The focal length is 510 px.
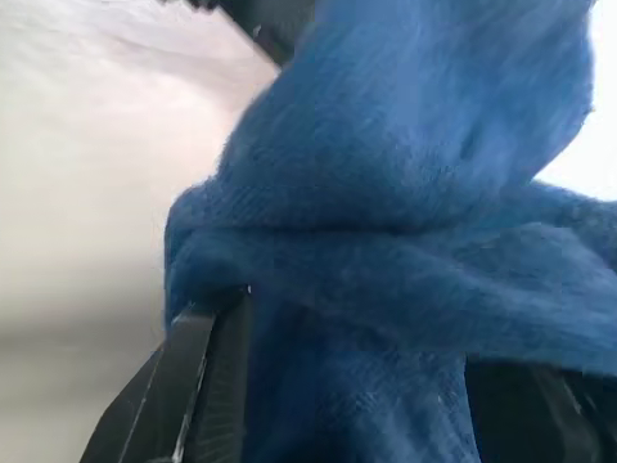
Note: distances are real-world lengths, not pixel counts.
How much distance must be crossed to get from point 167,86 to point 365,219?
117mm

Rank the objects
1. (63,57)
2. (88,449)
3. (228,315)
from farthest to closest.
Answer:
(63,57), (228,315), (88,449)

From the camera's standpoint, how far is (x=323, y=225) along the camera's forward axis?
0.07m

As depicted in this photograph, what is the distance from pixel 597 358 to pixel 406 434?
0.163 feet

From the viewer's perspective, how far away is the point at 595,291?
0.224ft

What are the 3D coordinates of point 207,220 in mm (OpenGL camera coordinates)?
(-18, 2, -89)

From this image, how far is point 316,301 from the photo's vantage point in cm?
7.5

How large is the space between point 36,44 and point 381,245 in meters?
0.14

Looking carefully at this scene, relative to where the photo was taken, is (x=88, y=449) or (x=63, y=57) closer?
(x=88, y=449)

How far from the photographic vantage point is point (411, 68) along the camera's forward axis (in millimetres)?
74

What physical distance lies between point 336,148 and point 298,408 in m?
0.06

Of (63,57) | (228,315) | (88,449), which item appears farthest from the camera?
(63,57)

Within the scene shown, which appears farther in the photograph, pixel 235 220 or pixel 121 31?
pixel 121 31

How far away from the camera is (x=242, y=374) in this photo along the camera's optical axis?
0.09 meters

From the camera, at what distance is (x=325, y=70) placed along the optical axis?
0.07 meters

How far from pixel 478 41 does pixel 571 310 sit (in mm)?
45

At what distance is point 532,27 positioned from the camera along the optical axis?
8.5 centimetres

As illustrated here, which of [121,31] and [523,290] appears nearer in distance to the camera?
[523,290]

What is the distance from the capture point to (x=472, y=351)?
67mm

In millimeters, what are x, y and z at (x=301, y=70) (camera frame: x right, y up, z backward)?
(-1, 22, -70)

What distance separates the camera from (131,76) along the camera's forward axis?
0.533ft

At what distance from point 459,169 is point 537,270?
1.9cm

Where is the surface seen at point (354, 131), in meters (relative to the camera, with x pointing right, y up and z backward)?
(0.006, 0.013, -0.067)
